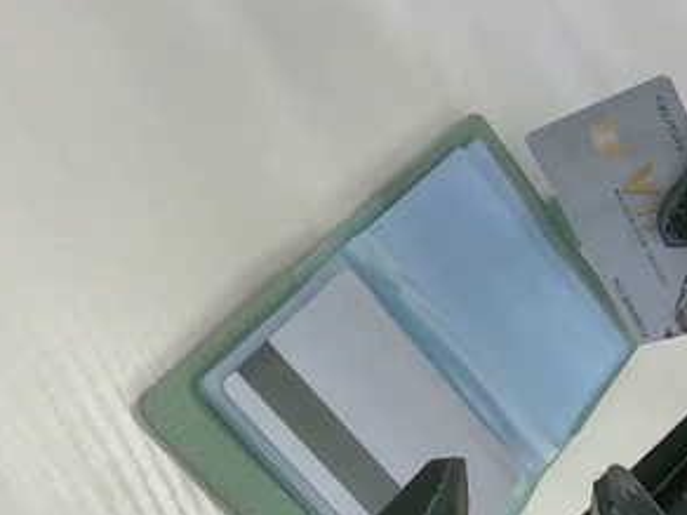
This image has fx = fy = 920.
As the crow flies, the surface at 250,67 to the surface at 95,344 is 100 mm.
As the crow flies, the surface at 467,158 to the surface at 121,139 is 112 mm.
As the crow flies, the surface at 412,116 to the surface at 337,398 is 108 mm.
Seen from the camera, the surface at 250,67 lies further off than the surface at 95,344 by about 51 mm.
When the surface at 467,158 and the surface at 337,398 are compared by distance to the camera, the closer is the surface at 337,398.
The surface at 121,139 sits 266 mm from the camera.
